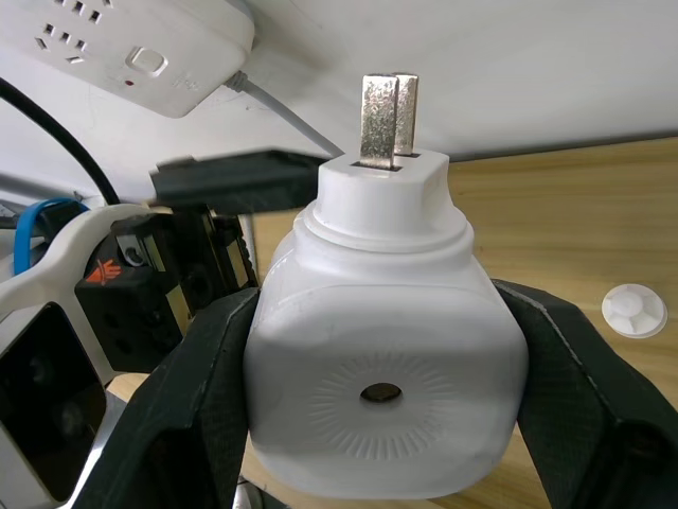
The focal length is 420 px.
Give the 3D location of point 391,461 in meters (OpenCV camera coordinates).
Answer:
(0.011, 0.042, 0.085)

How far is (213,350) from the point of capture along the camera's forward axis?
7.1cm

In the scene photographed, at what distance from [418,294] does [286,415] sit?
0.035 metres

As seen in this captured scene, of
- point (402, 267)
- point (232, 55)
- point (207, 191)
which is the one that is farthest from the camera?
point (232, 55)

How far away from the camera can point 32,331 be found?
104 millimetres

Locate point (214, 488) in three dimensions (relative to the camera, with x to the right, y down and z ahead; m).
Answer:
(-0.019, 0.035, 0.063)

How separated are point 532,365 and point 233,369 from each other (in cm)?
5.7

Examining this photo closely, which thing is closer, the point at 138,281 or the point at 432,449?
the point at 432,449

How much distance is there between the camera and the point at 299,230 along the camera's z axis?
3.31 inches

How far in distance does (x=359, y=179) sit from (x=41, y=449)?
10.0 centimetres

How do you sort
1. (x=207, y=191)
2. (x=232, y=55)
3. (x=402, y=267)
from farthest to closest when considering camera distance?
(x=232, y=55), (x=207, y=191), (x=402, y=267)

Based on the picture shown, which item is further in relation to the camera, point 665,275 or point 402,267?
point 665,275

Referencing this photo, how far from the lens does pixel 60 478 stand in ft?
0.335

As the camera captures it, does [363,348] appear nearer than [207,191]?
Yes

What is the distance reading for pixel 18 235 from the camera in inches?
5.76

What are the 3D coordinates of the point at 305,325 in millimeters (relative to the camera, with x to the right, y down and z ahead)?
(-6, 12, 72)

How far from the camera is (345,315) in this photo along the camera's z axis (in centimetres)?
7.1

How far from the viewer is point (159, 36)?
189 millimetres

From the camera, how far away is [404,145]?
3.21 inches

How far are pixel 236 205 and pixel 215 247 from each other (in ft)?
0.152

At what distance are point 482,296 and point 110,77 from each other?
22.6 cm

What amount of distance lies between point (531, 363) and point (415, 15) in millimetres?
175

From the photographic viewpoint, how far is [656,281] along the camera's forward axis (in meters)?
0.217
